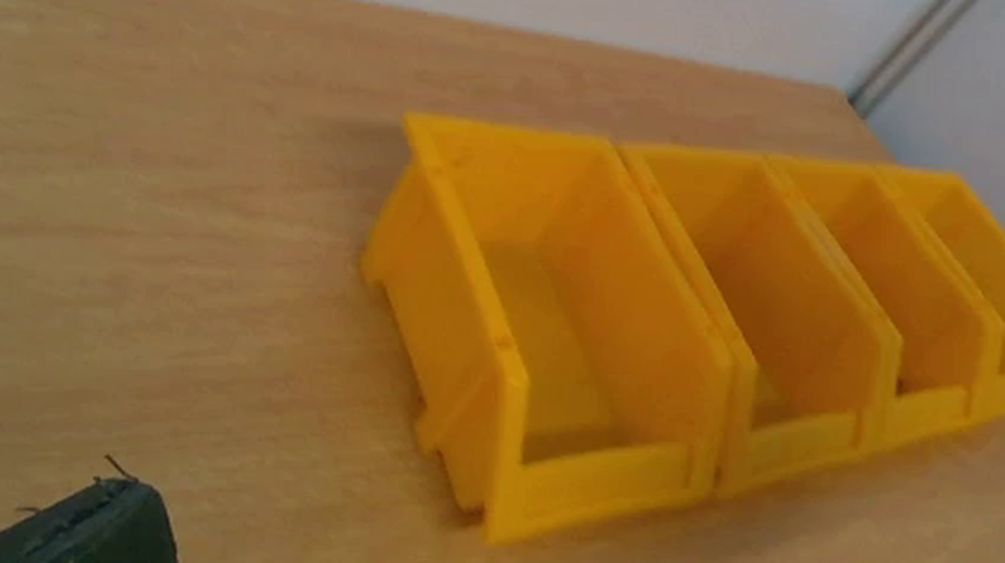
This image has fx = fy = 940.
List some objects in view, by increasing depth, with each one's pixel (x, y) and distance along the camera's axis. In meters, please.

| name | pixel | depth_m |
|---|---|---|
| yellow plastic bin | [566, 366] | 0.471 |
| yellow plastic bin | [817, 356] | 0.524 |
| yellow plastic bin | [953, 335] | 0.589 |

